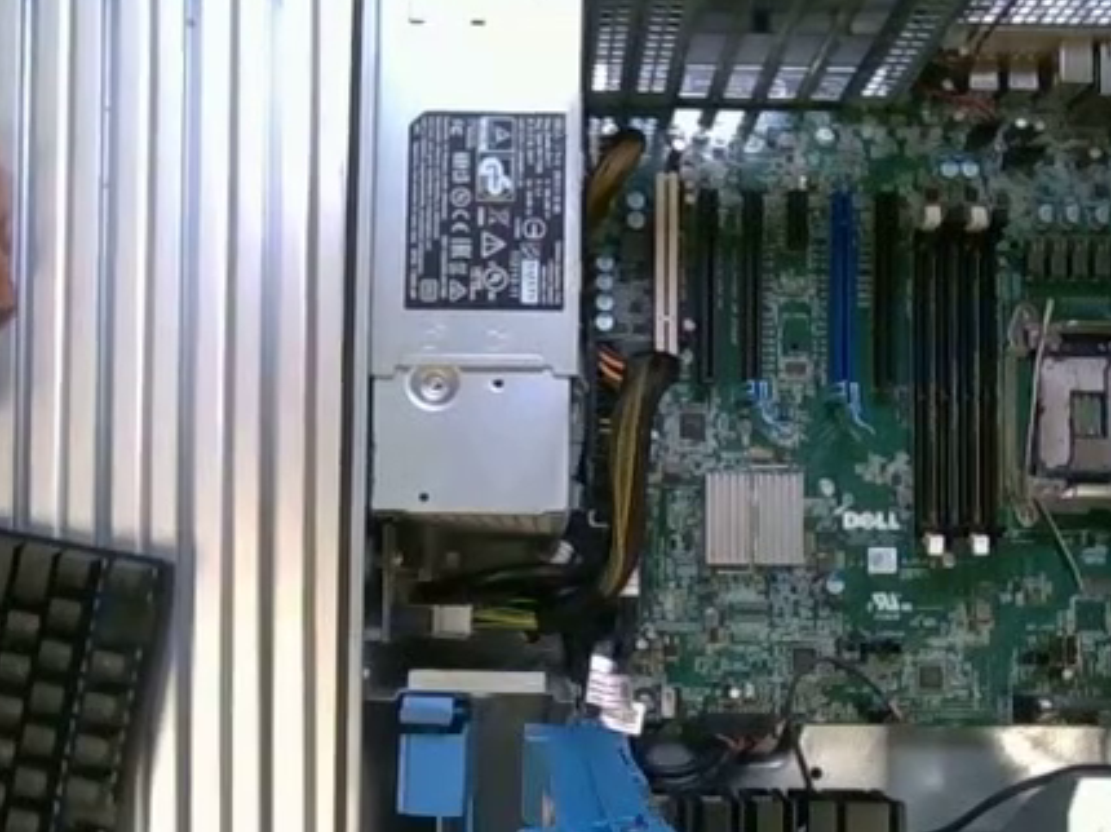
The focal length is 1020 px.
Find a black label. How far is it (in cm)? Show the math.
Location: (487, 171)
Endpoints: (485, 114), (485, 308)
Size in the image = 308 - 114 = 194 px
Actual size ≈ 6.3 cm
Depth = focal length * actual size / size in the image = 1020 * 6.3 / 194 = 33.1 cm
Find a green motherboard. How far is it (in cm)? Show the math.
Location: (859, 502)
Endpoints: (928, 105), (948, 722)
Size in the image = sqrt((948 - 928)^2 + (722 - 105)^2) = 617 px
Actual size ≈ 28.3 cm
Depth = focal length * actual size / size in the image = 1020 * 28.3 / 617 = 46.8 cm
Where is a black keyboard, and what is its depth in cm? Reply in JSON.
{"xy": [14, 652], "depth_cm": 44.9}
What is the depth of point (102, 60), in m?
0.49
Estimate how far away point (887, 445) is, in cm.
46.2
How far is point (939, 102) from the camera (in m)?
0.46
